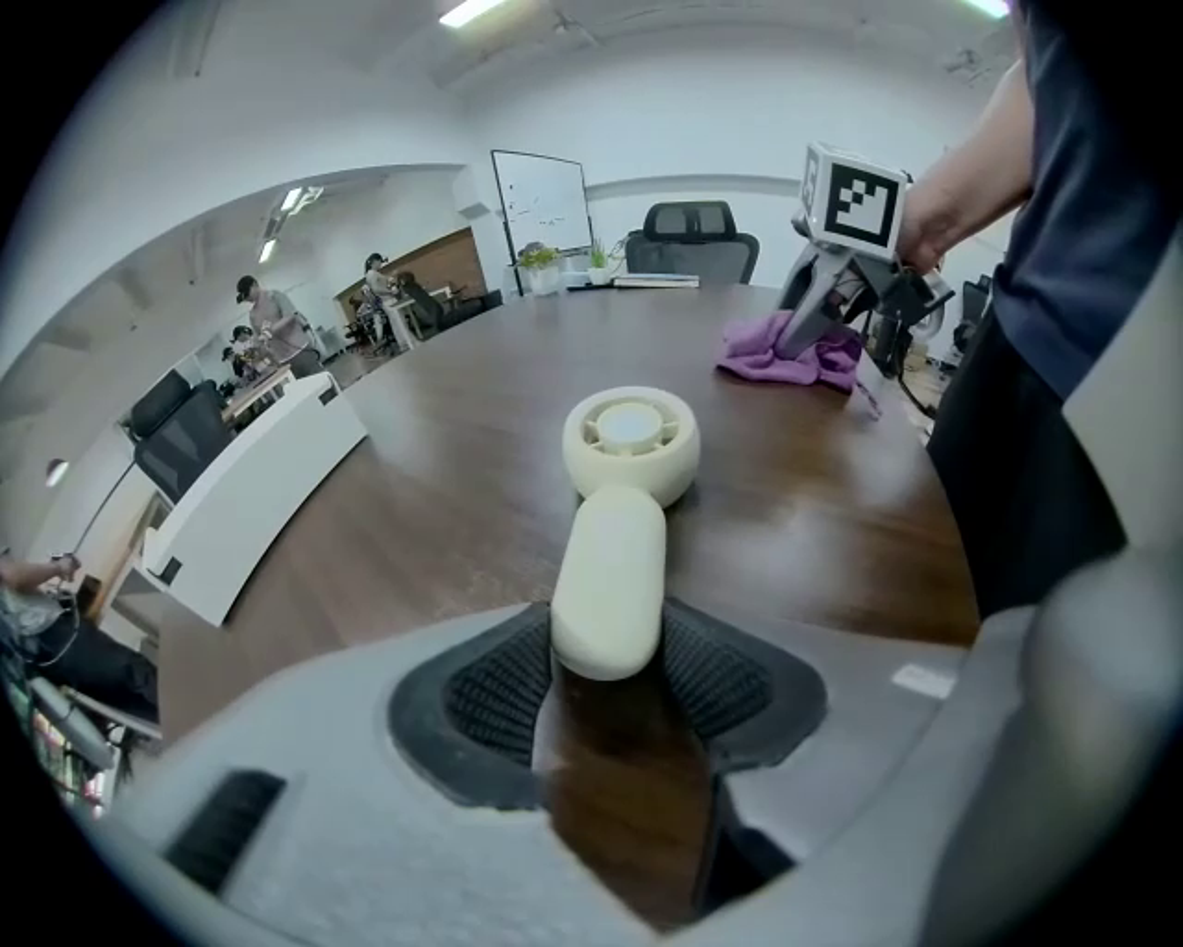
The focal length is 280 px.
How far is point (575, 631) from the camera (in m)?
0.08
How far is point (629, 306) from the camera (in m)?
0.49
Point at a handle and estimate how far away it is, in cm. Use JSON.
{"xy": [610, 583], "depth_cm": 9.2}
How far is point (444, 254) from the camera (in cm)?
311.2
